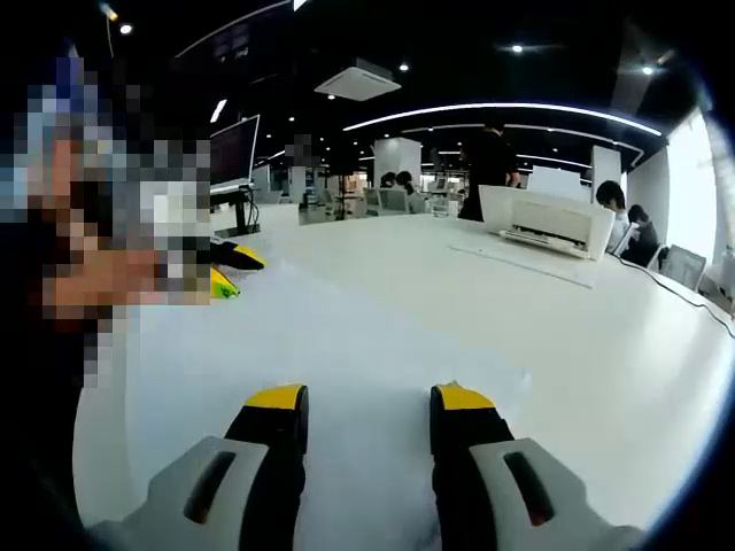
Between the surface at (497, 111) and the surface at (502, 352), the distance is 5.131 metres.
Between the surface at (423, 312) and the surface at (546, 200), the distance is 0.578 metres.
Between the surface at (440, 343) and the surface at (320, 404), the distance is 0.095 metres.
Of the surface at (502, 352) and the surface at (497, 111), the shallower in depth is the surface at (502, 352).
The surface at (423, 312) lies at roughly 0.210 metres from the camera.
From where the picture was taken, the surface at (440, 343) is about 0.164 metres away.
